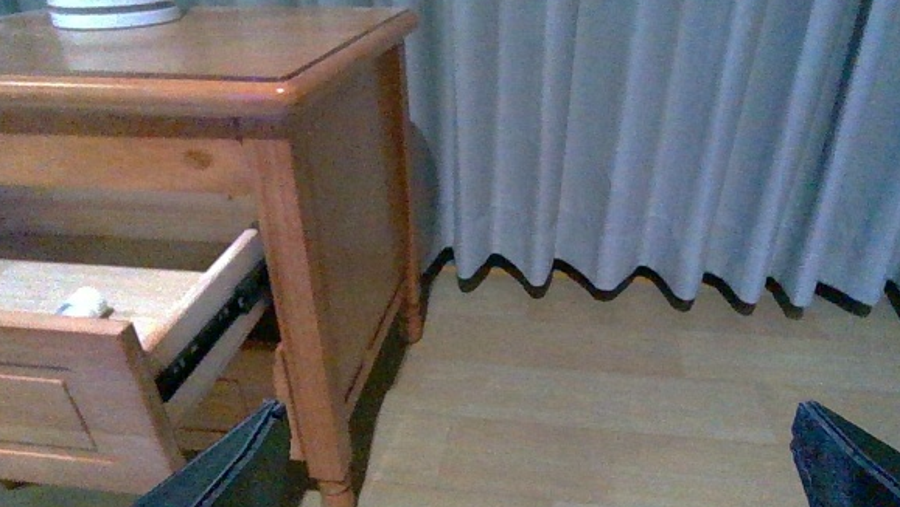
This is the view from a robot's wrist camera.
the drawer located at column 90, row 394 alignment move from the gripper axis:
left: 24.1 cm, then down: 16.6 cm
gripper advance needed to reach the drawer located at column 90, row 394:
20.4 cm
